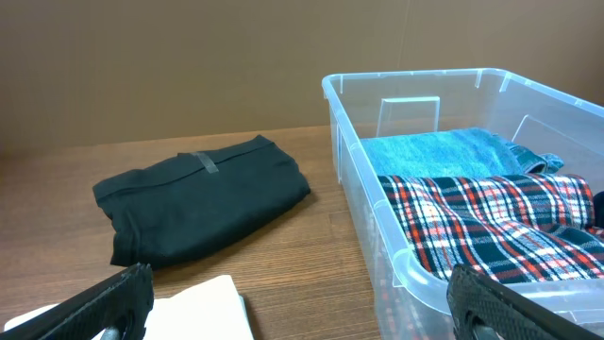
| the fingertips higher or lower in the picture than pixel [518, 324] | higher |
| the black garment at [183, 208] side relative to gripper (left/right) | left |
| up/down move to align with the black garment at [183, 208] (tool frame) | down 117 millimeters |
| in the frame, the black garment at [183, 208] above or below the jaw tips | above |
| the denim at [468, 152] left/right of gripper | right |
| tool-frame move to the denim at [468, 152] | right 205 millimeters / down 74 millimeters / forward 280 millimeters |
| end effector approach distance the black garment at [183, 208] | 219 millimeters |
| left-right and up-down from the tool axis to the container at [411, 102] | right 166 millimeters / down 40 millimeters |
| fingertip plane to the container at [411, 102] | 396 millimeters |
